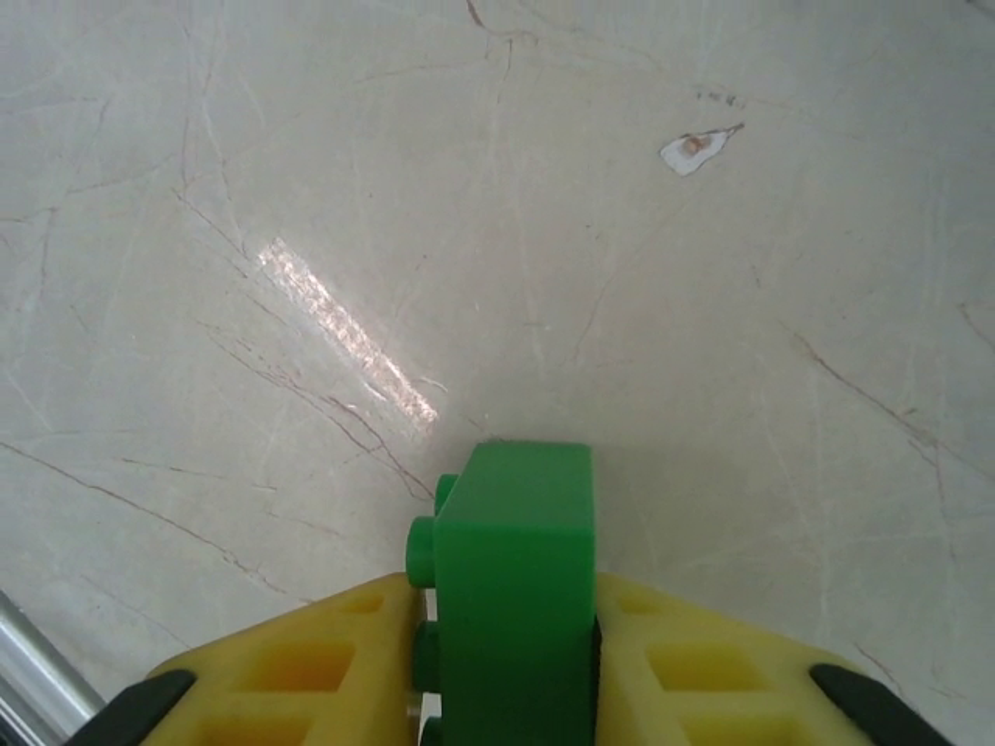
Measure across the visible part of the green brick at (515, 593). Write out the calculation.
Physical size ≈ 1.9 cm
Edges: (436, 596), (595, 591)
Apparent size = √((595 - 436)² + (596 - 591)²) = 159 px
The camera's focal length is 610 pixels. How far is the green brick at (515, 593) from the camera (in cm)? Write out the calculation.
Distance from the camera = focal length · physical size / apparent size = 610 · 1.9 / 159 = 7.3 cm
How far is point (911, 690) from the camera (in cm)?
9.8
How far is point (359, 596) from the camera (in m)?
0.082
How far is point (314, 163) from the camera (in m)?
0.102
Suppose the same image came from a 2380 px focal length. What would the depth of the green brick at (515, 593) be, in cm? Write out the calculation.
Distance from the camera = focal length · physical size / apparent size = 2380 · 1.9 / 159 = 28.4 cm
